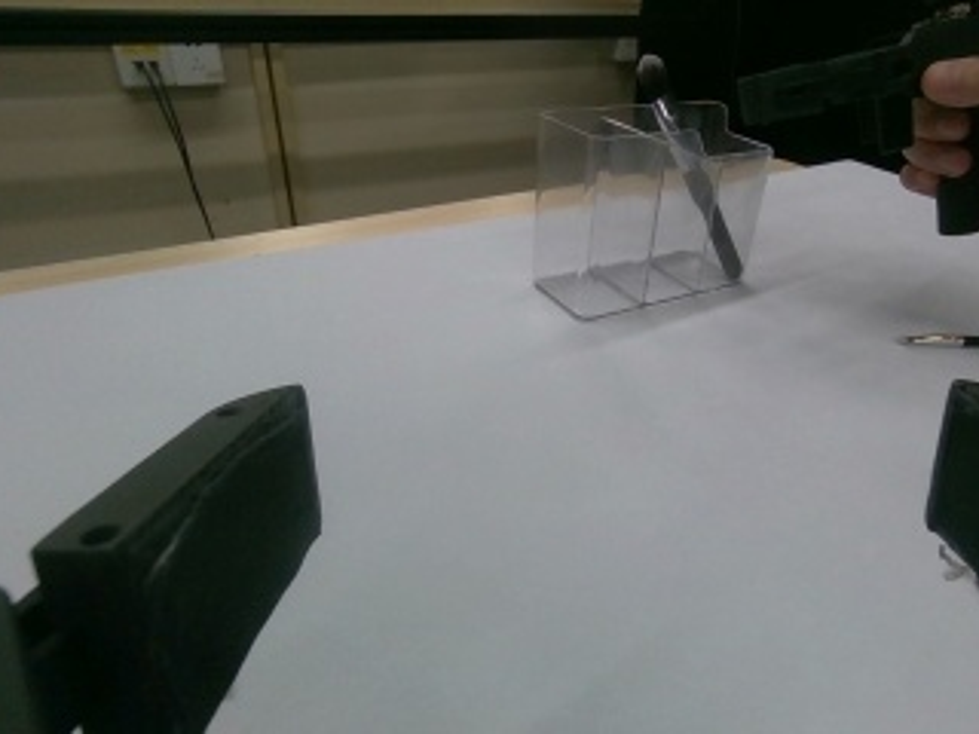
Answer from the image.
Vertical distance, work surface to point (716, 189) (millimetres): 66
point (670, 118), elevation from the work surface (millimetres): 93
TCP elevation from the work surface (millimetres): 107
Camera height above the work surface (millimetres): 173
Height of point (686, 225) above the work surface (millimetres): 48
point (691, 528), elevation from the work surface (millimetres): 0
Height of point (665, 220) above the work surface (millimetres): 53
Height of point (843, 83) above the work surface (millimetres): 126
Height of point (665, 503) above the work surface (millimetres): 0
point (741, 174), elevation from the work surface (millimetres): 72
